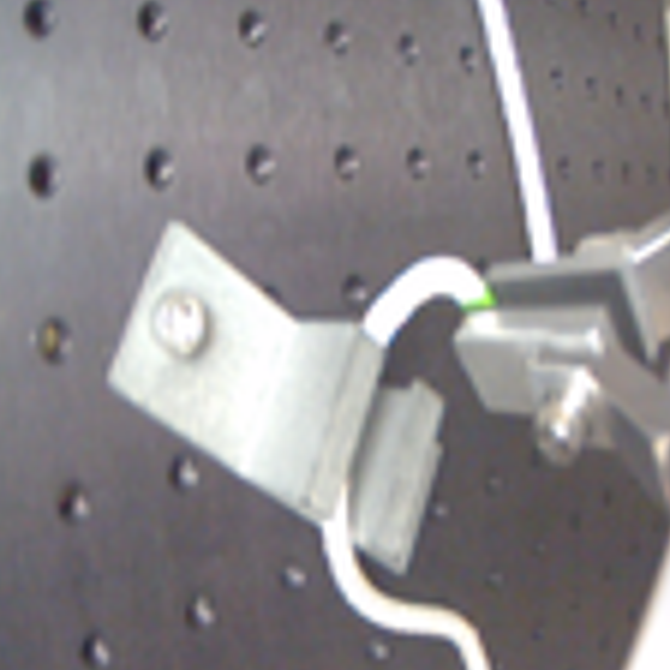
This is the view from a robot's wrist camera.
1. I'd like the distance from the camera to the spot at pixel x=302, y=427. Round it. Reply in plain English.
I'd estimate 0.12 metres.
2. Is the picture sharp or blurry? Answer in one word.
Blurry
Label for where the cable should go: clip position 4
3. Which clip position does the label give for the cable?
Clip position 4
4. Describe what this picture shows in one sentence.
A white cable runs through metal clips and brackets in front of a dark board covered in rows of small holes.
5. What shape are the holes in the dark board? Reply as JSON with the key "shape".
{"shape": "round"}
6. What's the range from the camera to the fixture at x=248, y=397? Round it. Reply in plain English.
Around 0.14 metres.
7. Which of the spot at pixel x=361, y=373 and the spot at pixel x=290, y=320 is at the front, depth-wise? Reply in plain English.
The spot at pixel x=361, y=373, it seems.
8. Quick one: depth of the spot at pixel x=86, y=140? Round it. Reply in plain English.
0.12 metres, roughly.
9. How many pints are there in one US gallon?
8 pints
